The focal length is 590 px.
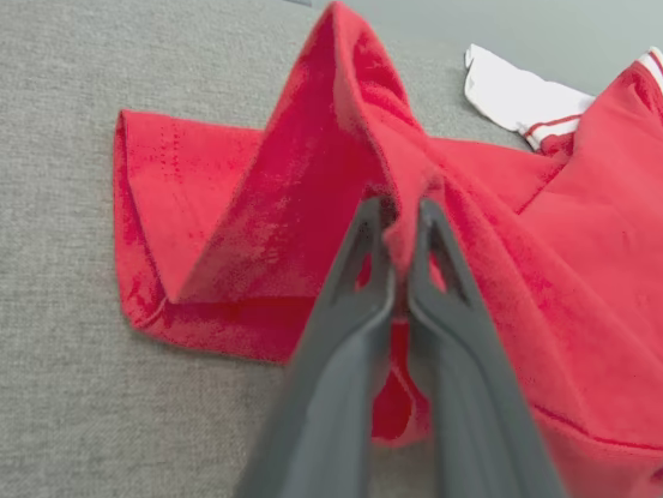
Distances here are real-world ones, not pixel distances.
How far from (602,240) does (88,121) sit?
199mm

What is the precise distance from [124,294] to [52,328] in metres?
0.020

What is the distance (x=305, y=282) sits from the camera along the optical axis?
0.156 m

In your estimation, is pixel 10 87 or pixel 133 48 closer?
pixel 10 87

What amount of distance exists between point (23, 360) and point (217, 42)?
180 mm

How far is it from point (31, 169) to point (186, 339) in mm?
77

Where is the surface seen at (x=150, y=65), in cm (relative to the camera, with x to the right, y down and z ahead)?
(-7.6, -7.8, 24.6)

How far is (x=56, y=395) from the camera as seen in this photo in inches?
6.01

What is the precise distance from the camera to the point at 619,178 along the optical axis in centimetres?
25.1

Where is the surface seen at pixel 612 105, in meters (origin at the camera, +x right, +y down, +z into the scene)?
(0.173, -0.088, 0.339)

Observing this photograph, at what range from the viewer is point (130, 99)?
227 mm

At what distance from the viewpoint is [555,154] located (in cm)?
29.2

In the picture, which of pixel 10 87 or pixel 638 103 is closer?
pixel 10 87

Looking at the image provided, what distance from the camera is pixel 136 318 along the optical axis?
6.60 inches

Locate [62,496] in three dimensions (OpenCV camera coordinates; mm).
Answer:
(-60, 55, 141)

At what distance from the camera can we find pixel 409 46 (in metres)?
0.359

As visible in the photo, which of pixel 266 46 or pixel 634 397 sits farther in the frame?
pixel 266 46

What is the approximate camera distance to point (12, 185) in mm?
184

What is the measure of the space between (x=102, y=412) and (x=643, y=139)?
30.0 centimetres

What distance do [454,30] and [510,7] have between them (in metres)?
0.077

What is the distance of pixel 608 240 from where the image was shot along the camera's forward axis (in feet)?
0.746

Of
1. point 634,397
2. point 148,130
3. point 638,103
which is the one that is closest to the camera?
point 634,397

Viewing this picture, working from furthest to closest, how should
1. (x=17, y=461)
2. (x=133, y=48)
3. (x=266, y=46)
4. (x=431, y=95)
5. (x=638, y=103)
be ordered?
1. (x=638, y=103)
2. (x=431, y=95)
3. (x=266, y=46)
4. (x=133, y=48)
5. (x=17, y=461)
